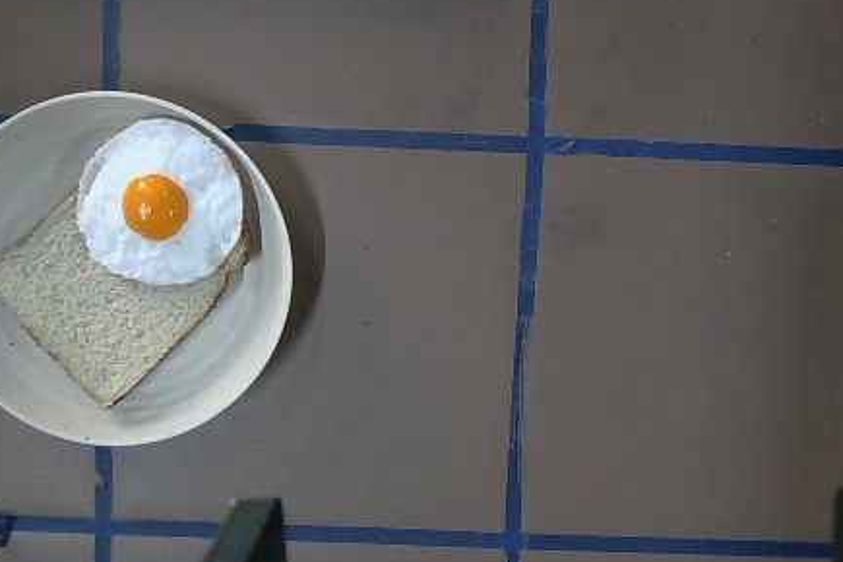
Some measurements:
If the bread at (x=109, y=328) slid a bit rightward in the camera's view, would the room between it and the gripper become larger or smaller?
A. smaller B. larger
-> A.
With columns numbered from the right edge, is the column shift that would bring the plate at (x=24, y=167) to the centre positive or negative?
A. positive B. negative
-> B.
